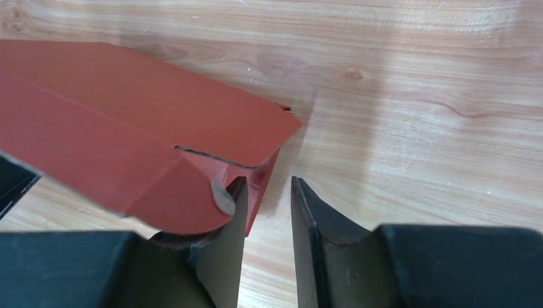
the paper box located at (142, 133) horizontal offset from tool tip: left by 0.03 metres
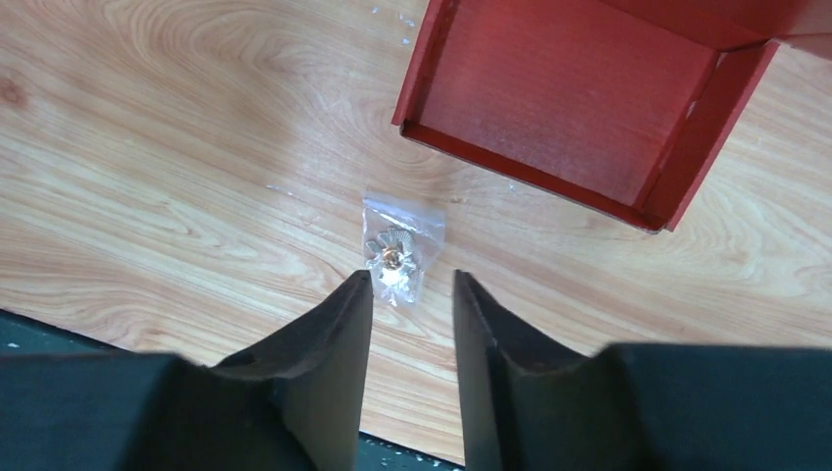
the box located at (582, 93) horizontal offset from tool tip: right by 0.08 metres
